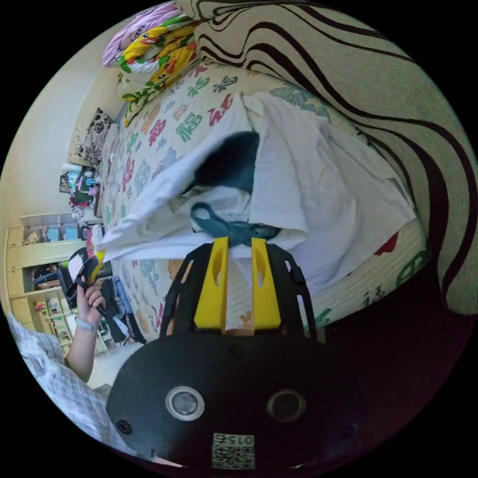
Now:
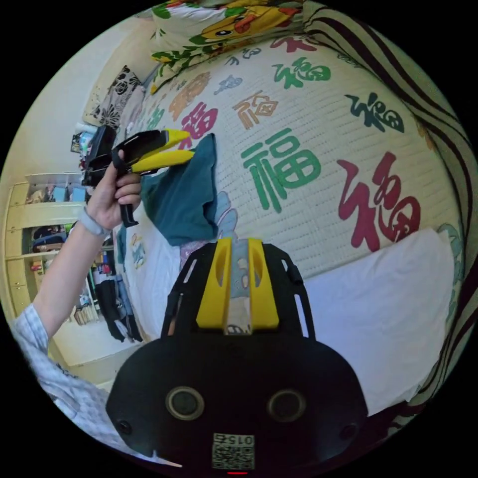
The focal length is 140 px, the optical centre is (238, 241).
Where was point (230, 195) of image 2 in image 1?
[173, 147]
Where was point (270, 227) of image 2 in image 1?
[188, 146]
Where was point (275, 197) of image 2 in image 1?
[188, 136]
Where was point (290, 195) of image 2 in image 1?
[193, 132]
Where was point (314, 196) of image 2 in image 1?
[201, 127]
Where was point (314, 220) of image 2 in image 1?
[203, 133]
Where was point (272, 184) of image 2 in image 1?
[187, 133]
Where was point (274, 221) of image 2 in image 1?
[189, 143]
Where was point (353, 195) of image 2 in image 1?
[215, 117]
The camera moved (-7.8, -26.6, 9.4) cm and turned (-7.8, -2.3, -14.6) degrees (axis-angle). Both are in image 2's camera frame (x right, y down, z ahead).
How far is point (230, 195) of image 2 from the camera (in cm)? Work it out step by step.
Match in image 1: (173, 147)
Lens distortion: too large to triangulate
Depth by eye ≈ 17.4 cm
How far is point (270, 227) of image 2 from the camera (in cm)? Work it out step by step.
Match in image 1: (188, 146)
Lens distortion: too large to triangulate
Depth by eye ≈ 15.1 cm
